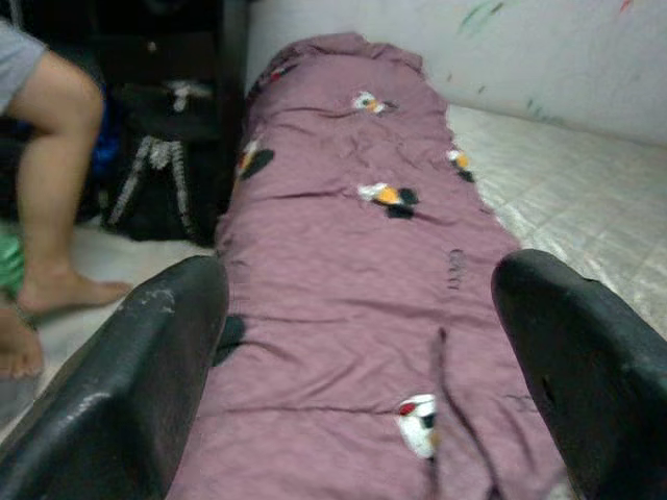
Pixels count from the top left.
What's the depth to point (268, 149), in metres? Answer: About 0.887 m from the camera.
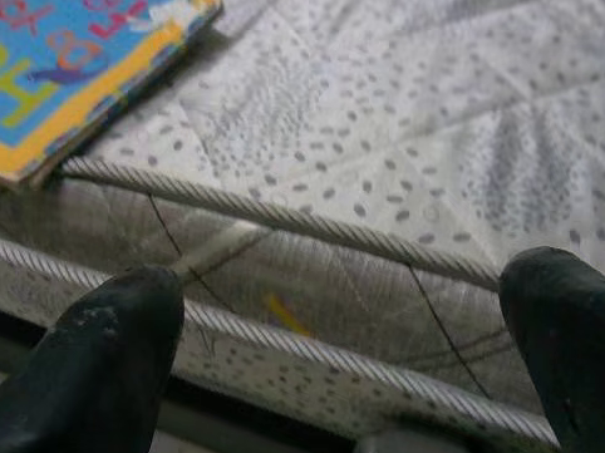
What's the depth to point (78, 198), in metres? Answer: About 0.293 m from the camera.
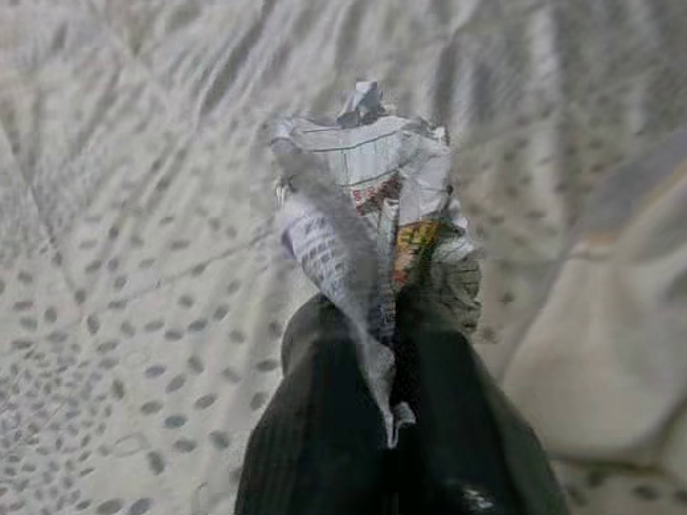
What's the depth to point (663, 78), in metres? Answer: About 0.360 m from the camera.
